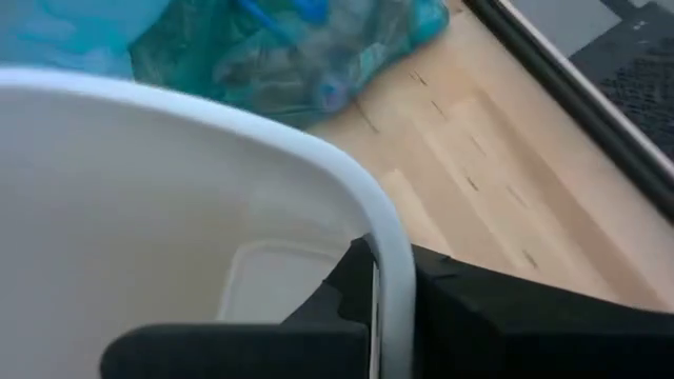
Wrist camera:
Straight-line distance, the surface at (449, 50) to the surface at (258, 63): 226 millimetres.
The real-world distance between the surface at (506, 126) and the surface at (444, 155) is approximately 73 millimetres.
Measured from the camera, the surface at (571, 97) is 354 millimetres away.
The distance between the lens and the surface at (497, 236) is 338 millimetres.
